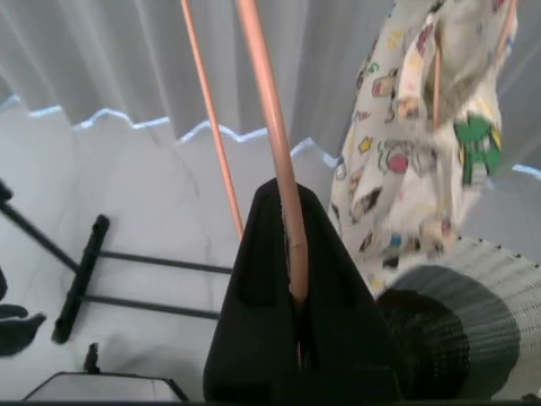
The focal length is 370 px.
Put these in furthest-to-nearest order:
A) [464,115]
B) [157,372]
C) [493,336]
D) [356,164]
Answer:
1. [157,372]
2. [493,336]
3. [356,164]
4. [464,115]

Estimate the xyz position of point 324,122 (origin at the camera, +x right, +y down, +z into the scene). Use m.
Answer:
(0.182, -0.276, 1.247)

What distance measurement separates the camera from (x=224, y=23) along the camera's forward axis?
980 millimetres

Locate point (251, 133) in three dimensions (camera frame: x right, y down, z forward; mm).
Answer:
(-72, -265, 1382)

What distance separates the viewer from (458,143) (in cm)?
22.0

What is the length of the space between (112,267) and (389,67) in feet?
3.287

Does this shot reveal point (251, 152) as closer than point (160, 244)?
No

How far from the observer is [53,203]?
3.963ft

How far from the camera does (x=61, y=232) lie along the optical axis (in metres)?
1.159

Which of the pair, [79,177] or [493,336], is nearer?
[493,336]

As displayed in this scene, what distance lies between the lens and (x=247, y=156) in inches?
53.42

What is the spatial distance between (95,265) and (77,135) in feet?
1.791

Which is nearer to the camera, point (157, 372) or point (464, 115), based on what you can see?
point (464, 115)

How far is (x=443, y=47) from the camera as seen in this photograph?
28.7 centimetres

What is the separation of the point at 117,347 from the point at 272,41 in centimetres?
97.3

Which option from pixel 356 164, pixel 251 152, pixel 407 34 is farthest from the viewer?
pixel 251 152

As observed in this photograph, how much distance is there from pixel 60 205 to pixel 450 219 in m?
1.286

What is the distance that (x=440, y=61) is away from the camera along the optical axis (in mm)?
286

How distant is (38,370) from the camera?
0.959m

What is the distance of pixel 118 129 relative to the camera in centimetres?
137.7

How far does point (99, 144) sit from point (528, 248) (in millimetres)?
1593

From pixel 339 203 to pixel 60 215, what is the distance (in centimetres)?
102.5

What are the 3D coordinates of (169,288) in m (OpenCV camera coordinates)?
(-0.312, 0.262, 1.101)
